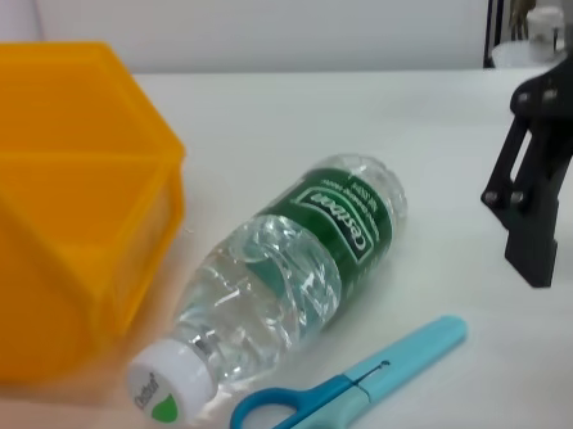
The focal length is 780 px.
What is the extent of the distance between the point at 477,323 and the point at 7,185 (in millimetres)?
262

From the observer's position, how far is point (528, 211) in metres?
0.29

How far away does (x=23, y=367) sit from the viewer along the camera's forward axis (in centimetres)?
34.5

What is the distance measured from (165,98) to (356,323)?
1.145 feet

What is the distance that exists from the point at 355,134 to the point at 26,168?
0.24 meters

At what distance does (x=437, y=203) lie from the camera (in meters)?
0.48

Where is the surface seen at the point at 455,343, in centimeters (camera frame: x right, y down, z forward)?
(7.7, 5.9, 36.1)

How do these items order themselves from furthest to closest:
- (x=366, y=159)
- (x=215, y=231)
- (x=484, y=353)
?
(x=215, y=231) → (x=366, y=159) → (x=484, y=353)

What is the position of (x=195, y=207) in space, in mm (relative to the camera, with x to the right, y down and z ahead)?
(-57, -4, 493)

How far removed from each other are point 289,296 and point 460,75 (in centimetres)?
39.0

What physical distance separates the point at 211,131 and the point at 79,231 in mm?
181

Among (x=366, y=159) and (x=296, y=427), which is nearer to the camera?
(x=296, y=427)

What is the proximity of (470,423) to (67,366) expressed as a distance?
17.2 centimetres

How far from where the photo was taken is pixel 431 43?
0.70 metres

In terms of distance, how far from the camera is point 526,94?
283mm

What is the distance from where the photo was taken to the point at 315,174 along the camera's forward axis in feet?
1.29

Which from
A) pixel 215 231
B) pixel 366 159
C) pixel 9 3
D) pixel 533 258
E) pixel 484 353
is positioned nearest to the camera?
pixel 533 258

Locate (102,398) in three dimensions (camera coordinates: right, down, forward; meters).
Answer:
(-0.081, 0.082, 0.344)

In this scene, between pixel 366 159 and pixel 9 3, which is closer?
pixel 366 159

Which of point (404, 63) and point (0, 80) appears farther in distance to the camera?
point (404, 63)

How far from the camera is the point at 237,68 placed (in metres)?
0.73

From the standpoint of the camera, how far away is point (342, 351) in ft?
1.19

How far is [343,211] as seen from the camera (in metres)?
0.37
